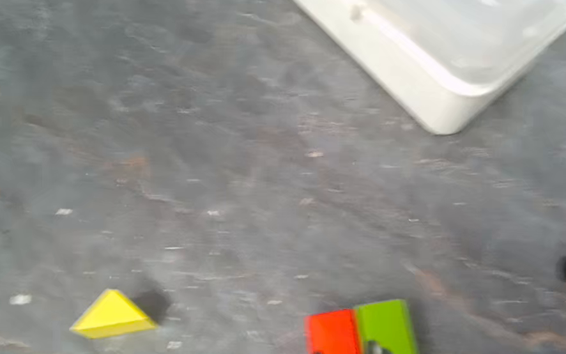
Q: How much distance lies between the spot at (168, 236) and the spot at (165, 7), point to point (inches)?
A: Roughly 9.0 inches in a straight line.
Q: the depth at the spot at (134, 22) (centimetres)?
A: Around 42.7 centimetres.
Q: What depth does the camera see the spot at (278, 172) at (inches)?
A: I'd say 13.7 inches.
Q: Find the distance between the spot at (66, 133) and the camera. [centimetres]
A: Around 37.1 centimetres.
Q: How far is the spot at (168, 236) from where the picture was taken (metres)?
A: 0.328 metres or so.
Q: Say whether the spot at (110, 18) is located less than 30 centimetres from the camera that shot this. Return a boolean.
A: False
